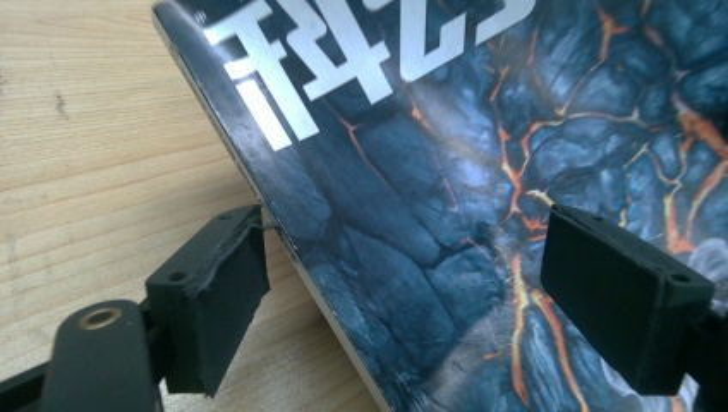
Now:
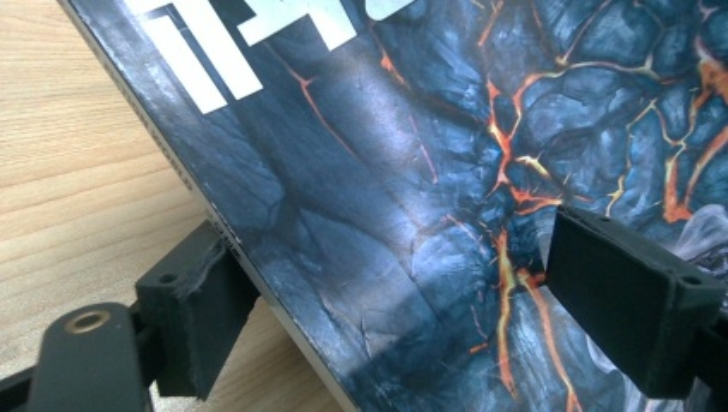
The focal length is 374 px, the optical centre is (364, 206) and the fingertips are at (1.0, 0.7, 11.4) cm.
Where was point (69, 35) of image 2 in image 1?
[147, 34]
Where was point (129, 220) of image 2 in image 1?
[199, 202]
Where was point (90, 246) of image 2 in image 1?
[166, 224]
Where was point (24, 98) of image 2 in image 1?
[111, 91]
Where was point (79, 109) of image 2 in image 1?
[156, 101]
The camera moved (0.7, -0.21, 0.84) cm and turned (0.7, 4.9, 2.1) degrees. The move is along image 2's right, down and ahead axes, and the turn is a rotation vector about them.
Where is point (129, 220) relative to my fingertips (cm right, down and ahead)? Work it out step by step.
Match in image 1: (199, 202)
Lens distortion: small
With the camera's turn undone = (199, 202) rotated by (-0.7, -4.9, -2.1) degrees = (159, 213)
Disparity in x = 159 - 129 = 30 px
Pixels from centre = 159 - 364 = -205 px
Depth = (focal length * move right - pixels from centre * move ahead) / disparity = (374 * 0.7 - (-205) * 0.84) / 30 = (261.8 - (-172.2)) / 30 = 434 / 30 = 14.5 cm
Right of the camera = (x - centre x) * depth / focal length = (129 - 364) * 14.5 / 374 = -9.1 cm
Down from the camera = (y - centre y) * depth / focal length = (220 - 206) * 14.5 / 374 = 0.5 cm
From the fingertips = (right, down, depth) - fingertips = (-9.1, 0.5, 14.5) - (1.0, 0.7, 11.4) = (-10.1, -0.2, 3.1) cm
If I closed now, would that point be between the fingertips? no
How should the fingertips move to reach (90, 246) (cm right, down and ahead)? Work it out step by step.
Match in image 1: (166, 224)
Lens distortion: small
With the camera's turn undone = (166, 224) rotated by (-0.7, -4.9, -2.1) degrees = (124, 238)
Disparity in x = 124 - 90 = 34 px
Pixels from centre = 124 - 364 = -240 px
Depth = (focal length * move right - pixels from centre * move ahead) / disparity = (374 * 0.7 - (-240) * 0.84) / 34 = (261.8 - (-201.6)) / 34 = 463.4 / 34 = 13.6 cm
Right of the camera = (x - centre x) * depth / focal length = (90 - 364) * 13.6 / 374 = -10.0 cm
Down from the camera = (y - centre y) * depth / focal length = (246 - 206) * 13.6 / 374 = 1.5 cm
From the fingertips = (right, down, depth) - fingertips = (-10.0, 1.5, 13.6) - (1.0, 0.7, 11.4) = (-11.0, 0.8, 2.2) cm
If I closed now, would that point be between the fingertips? no
